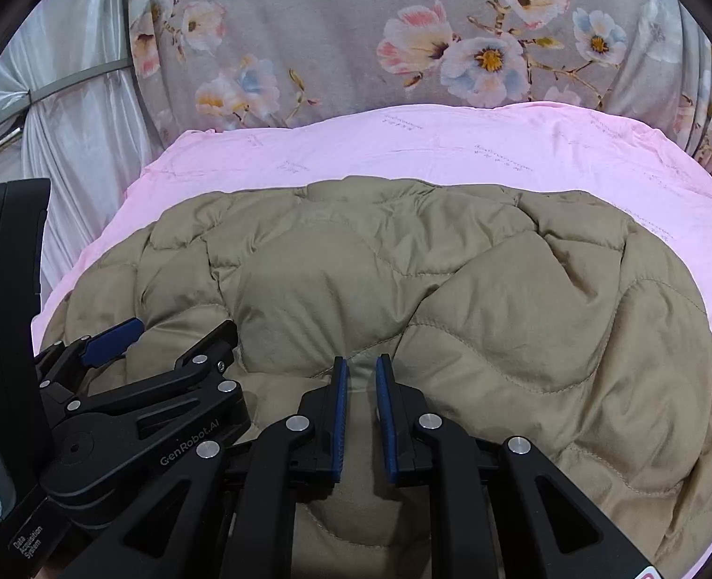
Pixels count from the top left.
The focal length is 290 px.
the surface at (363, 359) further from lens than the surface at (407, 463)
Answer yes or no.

Yes

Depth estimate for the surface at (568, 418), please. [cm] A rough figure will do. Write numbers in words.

Eight centimetres

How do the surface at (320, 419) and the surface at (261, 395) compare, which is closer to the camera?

The surface at (320, 419)

